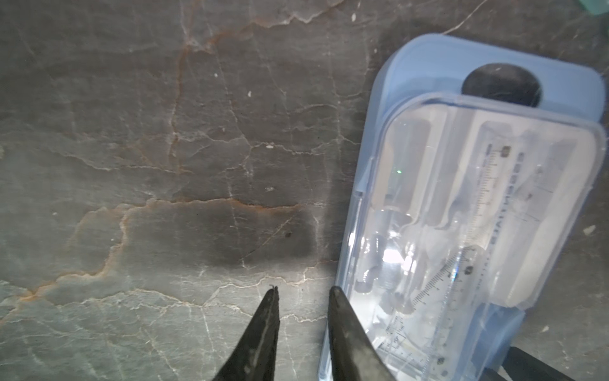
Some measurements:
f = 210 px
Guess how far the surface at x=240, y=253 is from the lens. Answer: 110mm
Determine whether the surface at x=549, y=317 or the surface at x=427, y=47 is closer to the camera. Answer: the surface at x=427, y=47
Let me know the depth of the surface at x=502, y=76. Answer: 94mm
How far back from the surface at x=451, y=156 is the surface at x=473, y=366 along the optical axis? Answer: 31mm
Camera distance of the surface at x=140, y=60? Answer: 84mm
